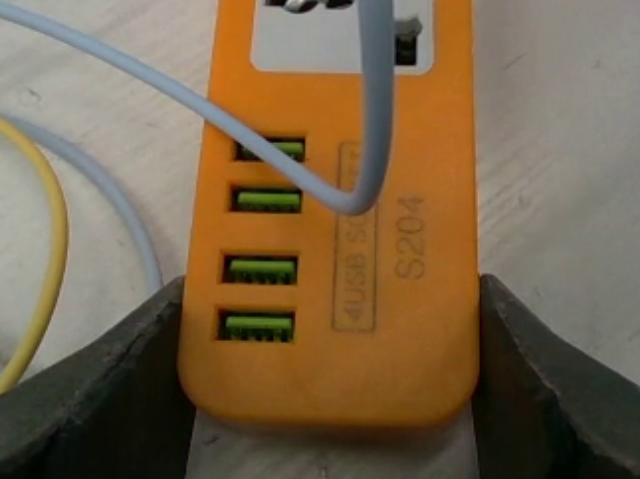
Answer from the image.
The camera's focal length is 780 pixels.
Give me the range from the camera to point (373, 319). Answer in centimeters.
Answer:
Its depth is about 12.6 centimeters.
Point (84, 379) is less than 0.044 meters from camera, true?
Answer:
nope
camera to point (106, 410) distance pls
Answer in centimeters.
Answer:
Approximately 9.4 centimeters.
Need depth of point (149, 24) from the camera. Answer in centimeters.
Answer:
17.7 centimeters or so.
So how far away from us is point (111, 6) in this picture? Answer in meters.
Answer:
The depth is 0.179 meters.
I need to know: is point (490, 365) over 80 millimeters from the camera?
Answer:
yep
